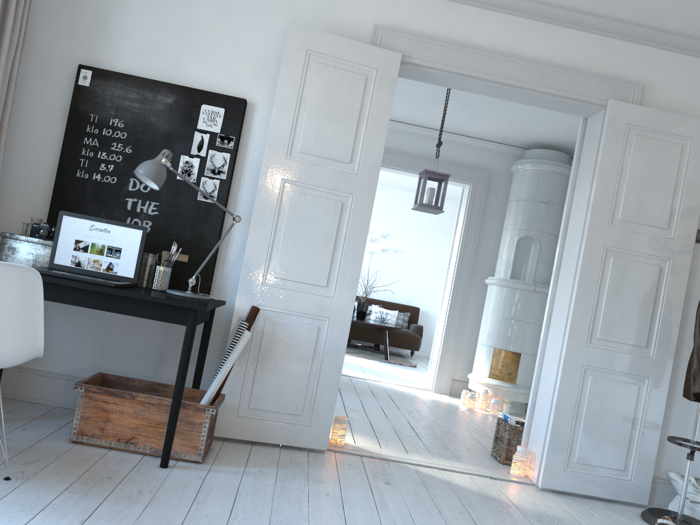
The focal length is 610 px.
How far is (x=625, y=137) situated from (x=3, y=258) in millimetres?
3503

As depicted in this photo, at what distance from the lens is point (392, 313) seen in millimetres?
10094

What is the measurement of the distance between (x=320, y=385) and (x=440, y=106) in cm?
339

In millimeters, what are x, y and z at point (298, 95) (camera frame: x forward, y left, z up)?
(3386, 288, 996)

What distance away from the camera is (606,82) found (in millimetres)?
3640

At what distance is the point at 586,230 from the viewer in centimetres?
358

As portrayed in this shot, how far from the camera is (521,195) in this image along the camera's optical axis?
20.6 ft

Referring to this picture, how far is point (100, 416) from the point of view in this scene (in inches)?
113

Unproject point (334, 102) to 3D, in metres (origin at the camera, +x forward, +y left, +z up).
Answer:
(3.43, 0.09, 0.97)

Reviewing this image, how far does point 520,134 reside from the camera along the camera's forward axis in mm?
6171

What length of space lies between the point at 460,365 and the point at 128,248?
4.44 meters

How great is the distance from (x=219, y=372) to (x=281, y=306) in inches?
20.0

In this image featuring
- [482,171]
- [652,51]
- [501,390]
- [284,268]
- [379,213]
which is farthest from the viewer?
[379,213]

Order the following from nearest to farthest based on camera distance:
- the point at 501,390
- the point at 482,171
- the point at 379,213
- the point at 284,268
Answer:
1. the point at 284,268
2. the point at 501,390
3. the point at 482,171
4. the point at 379,213

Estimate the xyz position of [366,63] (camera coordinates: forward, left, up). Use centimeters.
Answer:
(347, -10, 120)

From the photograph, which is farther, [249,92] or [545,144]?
[545,144]

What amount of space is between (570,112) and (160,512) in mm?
3257

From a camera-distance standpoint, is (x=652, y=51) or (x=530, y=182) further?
(x=530, y=182)

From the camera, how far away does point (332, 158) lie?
3434mm

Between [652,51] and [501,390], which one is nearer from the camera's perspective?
[652,51]

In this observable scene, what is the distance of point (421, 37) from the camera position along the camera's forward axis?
11.7 feet

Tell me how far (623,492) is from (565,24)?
2.81m

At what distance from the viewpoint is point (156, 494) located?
95.9 inches
